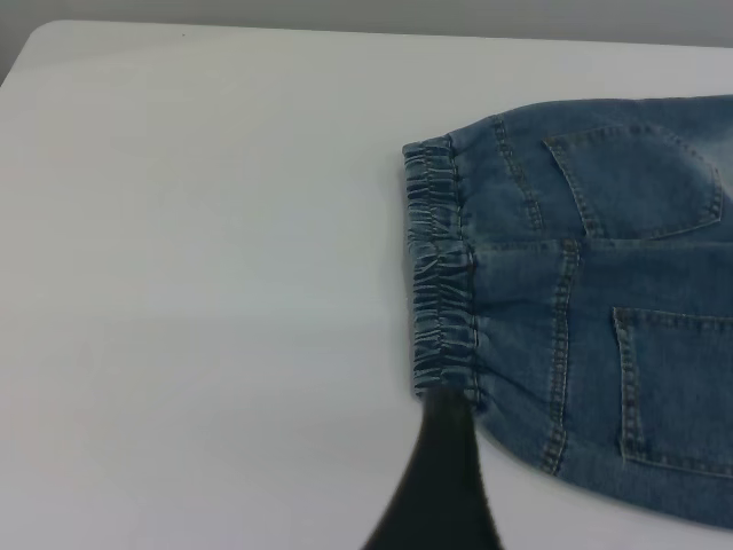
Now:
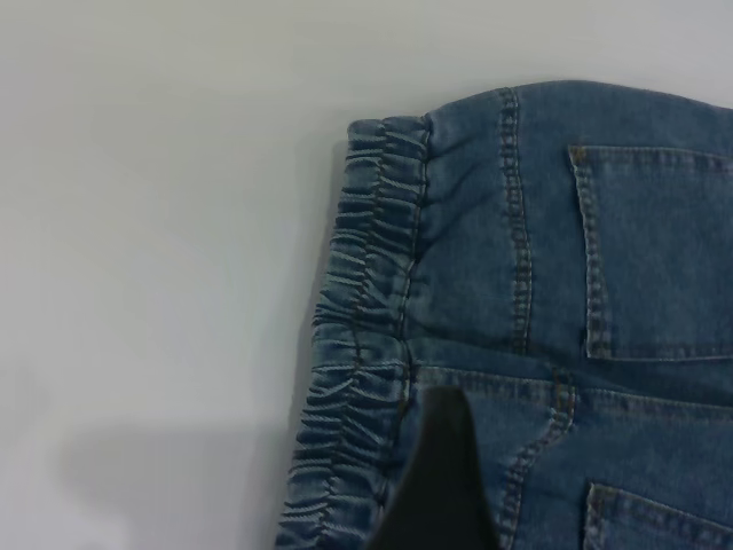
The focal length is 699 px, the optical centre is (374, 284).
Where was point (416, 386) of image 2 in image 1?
[475, 254]
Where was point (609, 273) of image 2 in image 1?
[591, 197]
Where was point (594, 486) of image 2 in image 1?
[616, 308]
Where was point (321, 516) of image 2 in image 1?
[438, 336]
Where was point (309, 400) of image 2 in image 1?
[415, 277]
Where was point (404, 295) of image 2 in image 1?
[459, 224]
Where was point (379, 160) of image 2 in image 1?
[424, 160]
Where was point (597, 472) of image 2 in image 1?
[615, 300]
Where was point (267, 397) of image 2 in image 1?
[391, 298]
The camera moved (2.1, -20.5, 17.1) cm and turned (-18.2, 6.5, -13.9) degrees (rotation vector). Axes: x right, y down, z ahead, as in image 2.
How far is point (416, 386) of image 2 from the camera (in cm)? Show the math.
Match in image 1: (475, 254)
Lens distortion: small
Corrected for the turn = (475, 254) rotated by (18.2, -6.5, 13.9) degrees = (431, 42)
Disparity in y = 42 - 386 = -344 px
Pixels from centre = 42 - 284 = -242 px
Depth = (focal length * move down - pixels from centre * move ahead) / disparity = (699 * (-20.5) - (-242) * 17.1) / (-344) = (-14329.5 - (-4138.2)) / (-344) = -10191.3 / (-344) = 29.6 cm
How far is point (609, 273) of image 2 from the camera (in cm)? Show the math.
Match in image 1: (591, 197)
Lens distortion: small
Corrected for the turn = (591, 197) rotated by (18.2, -6.5, 13.9) degrees = (564, 13)
Disparity in y = 13 - 273 = -260 px
Pixels from centre = 13 - 284 = -271 px
Depth = (focal length * move down - pixels from centre * move ahead) / disparity = (699 * (-20.5) - (-271) * 17.1) / (-260) = (-14329.5 - (-4634.1)) / (-260) = -9695.4 / (-260) = 37.3 cm
